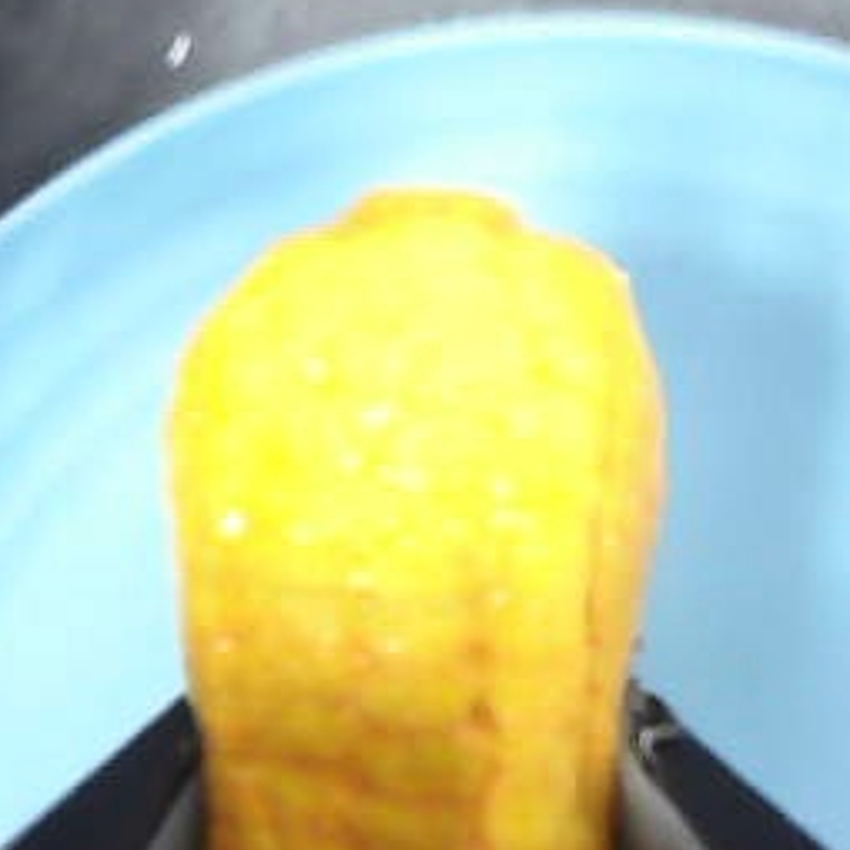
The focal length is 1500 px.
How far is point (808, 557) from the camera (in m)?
0.177
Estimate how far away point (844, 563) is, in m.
0.176
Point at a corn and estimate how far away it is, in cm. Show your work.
Location: (423, 403)
Edge pixels: (199, 716), (617, 716)
Size in the image = 617 - 199 = 418 px
Actual size: about 3.0 cm
Depth = focal length * actual size / size in the image = 1500 * 3.0 / 418 = 10.8 cm
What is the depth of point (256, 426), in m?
0.103
